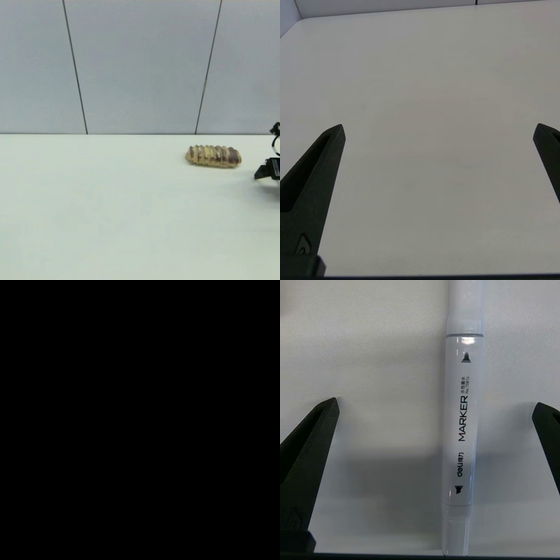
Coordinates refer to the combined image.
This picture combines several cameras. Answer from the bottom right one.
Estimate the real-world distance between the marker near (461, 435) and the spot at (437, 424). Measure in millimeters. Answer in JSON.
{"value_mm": 16}
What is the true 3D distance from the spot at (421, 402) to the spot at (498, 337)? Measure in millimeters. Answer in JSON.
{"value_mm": 47}
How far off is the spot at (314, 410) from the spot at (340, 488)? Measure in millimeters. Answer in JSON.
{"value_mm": 46}
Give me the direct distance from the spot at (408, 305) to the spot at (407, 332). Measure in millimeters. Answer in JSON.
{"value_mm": 12}
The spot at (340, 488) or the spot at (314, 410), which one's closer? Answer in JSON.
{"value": "spot at (314, 410)"}
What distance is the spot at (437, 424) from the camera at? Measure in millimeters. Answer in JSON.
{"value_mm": 125}
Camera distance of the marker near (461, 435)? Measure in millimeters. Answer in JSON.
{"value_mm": 115}
